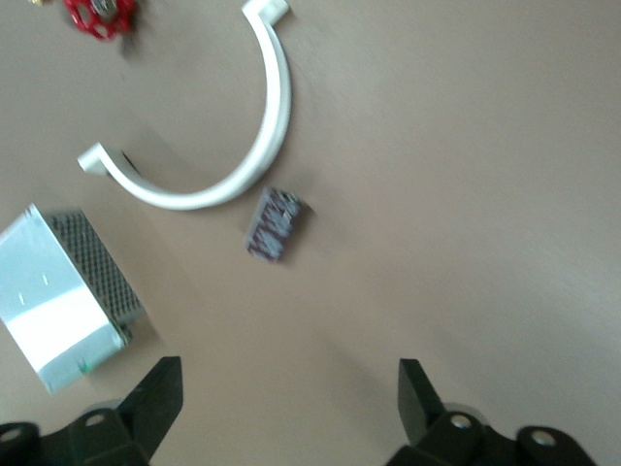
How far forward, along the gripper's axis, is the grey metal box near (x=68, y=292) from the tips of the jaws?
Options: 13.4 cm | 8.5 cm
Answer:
13.4 cm
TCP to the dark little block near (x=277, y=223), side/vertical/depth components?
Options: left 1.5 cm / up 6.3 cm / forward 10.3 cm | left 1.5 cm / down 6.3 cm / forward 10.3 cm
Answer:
left 1.5 cm / up 6.3 cm / forward 10.3 cm
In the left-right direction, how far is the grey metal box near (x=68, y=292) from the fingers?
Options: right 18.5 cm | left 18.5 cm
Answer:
left 18.5 cm
